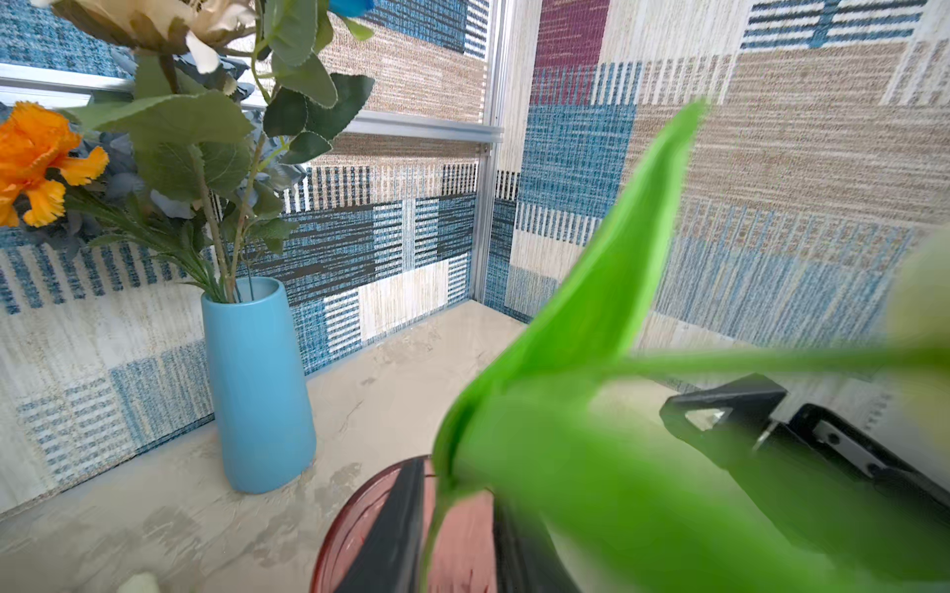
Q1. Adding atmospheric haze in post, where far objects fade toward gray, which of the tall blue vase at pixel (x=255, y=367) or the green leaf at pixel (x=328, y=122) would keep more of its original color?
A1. the green leaf

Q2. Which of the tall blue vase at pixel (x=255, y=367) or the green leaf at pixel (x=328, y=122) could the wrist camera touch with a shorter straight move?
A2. the green leaf

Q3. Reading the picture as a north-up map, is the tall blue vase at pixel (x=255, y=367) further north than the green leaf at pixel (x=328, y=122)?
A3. no

